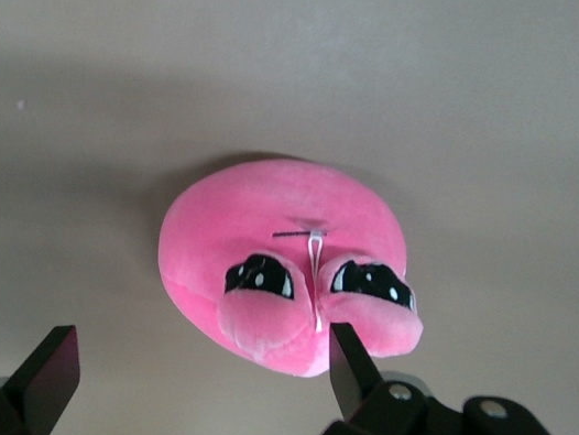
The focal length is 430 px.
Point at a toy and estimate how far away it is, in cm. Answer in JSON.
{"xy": [280, 249], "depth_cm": 25.3}
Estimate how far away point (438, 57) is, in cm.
35.3
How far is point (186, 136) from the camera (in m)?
0.37
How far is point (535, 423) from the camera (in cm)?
9.2
